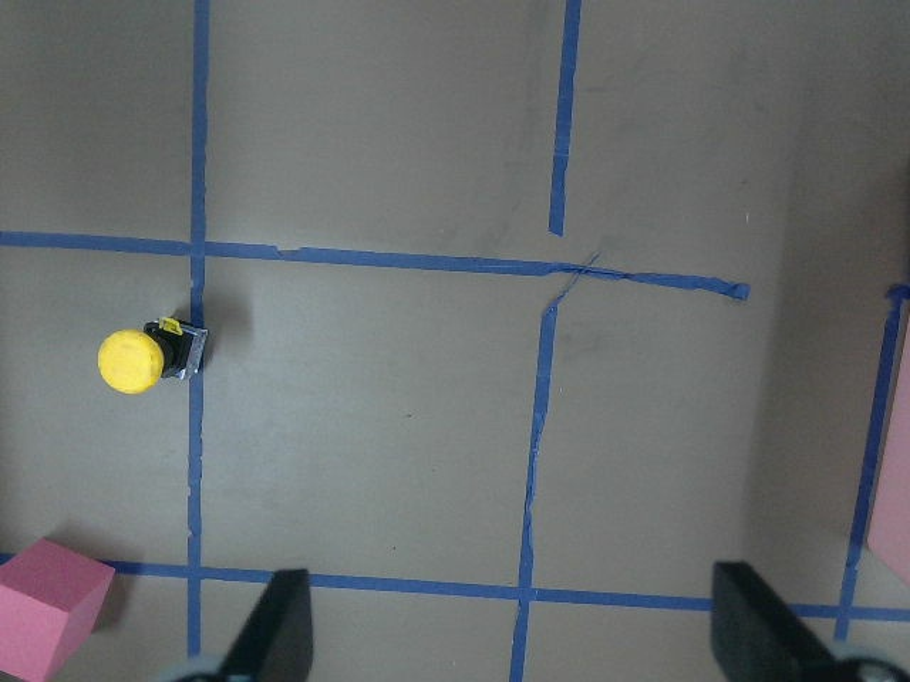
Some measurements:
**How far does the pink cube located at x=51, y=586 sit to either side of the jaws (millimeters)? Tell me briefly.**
It comes to 288 mm left.

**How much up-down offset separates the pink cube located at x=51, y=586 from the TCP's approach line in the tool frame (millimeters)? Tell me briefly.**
Moving 135 mm down aligns it.

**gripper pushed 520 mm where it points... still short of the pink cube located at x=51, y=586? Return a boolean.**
False

